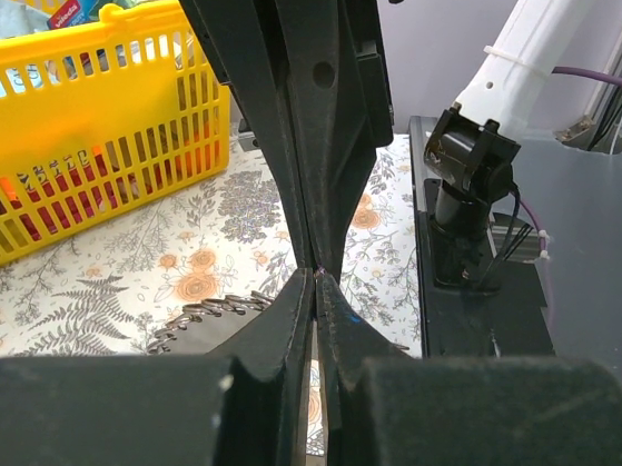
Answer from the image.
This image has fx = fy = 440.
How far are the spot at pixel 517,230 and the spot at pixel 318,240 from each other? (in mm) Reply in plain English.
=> Best guess: 440 mm.
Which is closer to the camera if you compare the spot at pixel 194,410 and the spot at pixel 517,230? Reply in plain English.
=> That's the spot at pixel 194,410.
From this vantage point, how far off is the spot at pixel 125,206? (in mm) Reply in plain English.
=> Estimated at 544 mm.
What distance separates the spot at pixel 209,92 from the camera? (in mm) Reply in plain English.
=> Close to 531 mm.
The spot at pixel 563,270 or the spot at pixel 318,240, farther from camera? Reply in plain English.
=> Looks like the spot at pixel 563,270.
